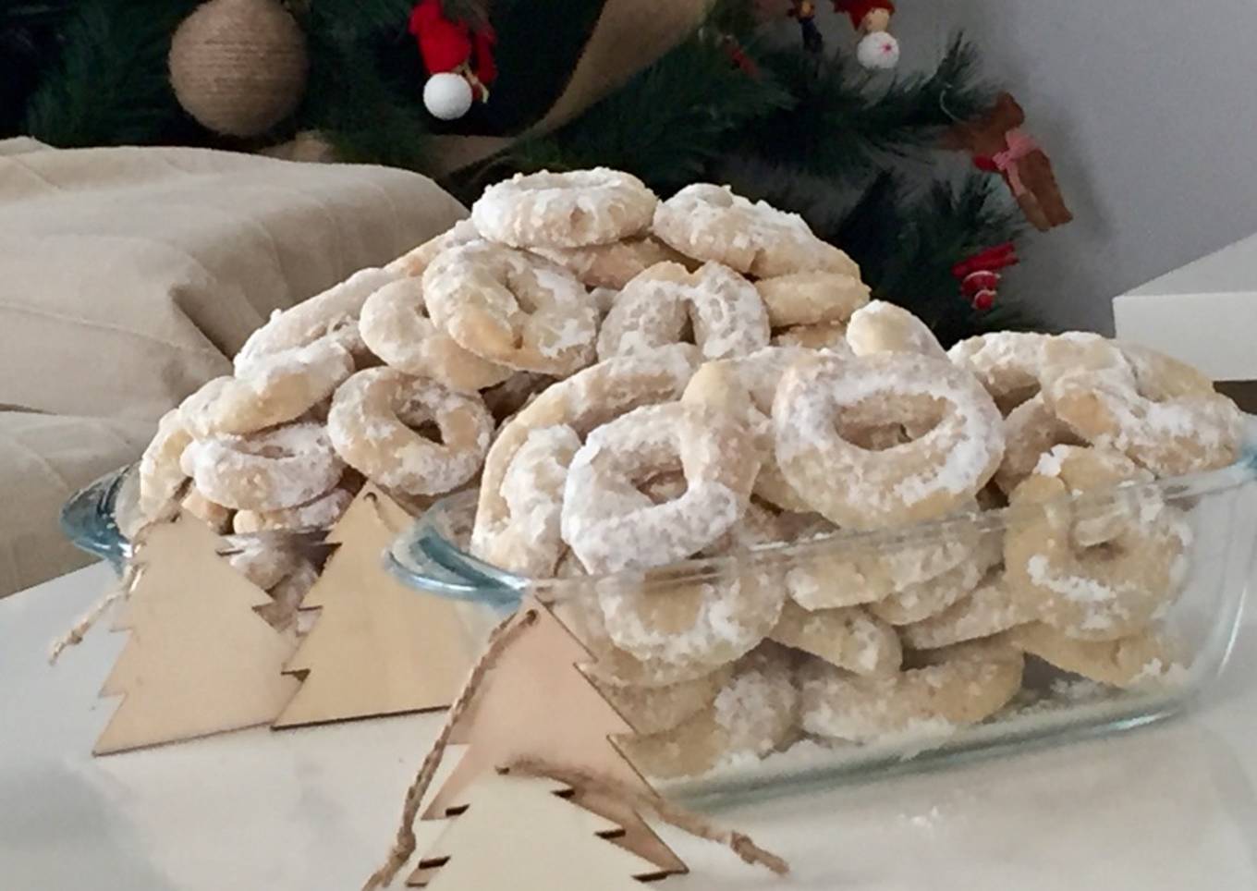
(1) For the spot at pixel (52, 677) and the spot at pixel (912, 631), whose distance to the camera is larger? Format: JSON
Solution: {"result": "spot at pixel (52, 677)"}
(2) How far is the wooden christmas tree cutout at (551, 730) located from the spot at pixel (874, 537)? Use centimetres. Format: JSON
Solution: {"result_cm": 10.3}
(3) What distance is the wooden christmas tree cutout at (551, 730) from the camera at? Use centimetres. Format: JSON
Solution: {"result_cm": 58.3}
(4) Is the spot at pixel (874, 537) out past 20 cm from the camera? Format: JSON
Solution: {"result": true}
